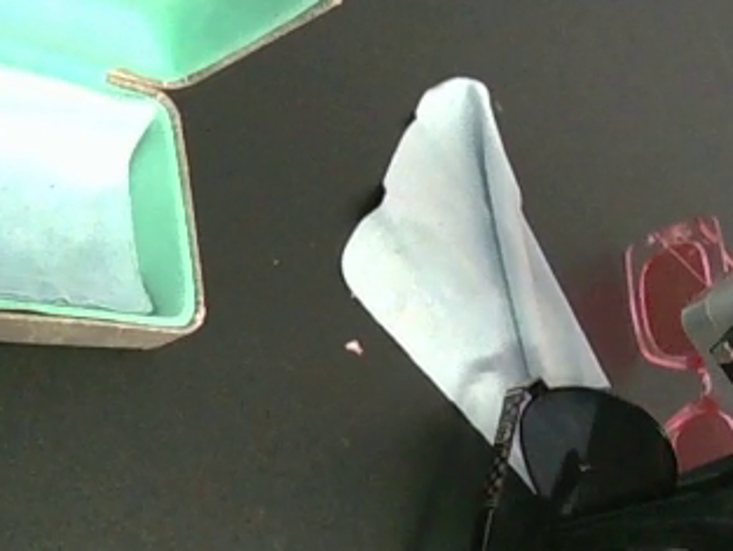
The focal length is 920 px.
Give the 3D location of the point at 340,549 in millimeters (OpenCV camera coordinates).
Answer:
(-7, 77, 254)

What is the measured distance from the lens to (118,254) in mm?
229

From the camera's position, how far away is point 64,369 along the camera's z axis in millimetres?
212

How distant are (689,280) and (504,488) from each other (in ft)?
0.498

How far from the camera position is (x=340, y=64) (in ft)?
1.068

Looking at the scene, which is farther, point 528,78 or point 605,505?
point 528,78

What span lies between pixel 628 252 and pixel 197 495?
0.892 ft

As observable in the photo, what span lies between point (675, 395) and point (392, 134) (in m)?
0.194

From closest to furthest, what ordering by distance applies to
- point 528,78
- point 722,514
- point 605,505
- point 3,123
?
point 3,123 < point 722,514 < point 605,505 < point 528,78

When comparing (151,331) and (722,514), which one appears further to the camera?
(722,514)

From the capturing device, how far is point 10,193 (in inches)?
8.45

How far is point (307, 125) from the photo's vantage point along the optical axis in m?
0.303

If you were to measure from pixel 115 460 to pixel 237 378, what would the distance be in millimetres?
45

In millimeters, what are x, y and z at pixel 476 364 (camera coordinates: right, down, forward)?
(38, 32, 326)

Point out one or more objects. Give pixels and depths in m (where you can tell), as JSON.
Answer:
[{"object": "light blue cloth", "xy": [460, 247], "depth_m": 0.340}, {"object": "red sunglasses", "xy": [670, 327]}]

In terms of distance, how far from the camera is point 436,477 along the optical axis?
11.52 inches

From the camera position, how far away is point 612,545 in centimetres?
29.7

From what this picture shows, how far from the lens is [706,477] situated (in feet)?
0.959
